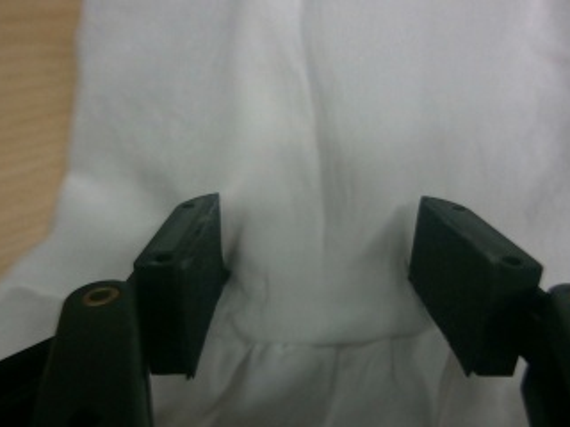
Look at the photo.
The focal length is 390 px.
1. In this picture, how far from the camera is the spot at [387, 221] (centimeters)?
Looks like 12.0 cm.
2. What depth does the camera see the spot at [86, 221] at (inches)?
4.2 in or so.
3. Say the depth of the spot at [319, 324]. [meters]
I'd say 0.104 m.
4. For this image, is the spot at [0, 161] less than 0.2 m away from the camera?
yes
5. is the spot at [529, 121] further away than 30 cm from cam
no
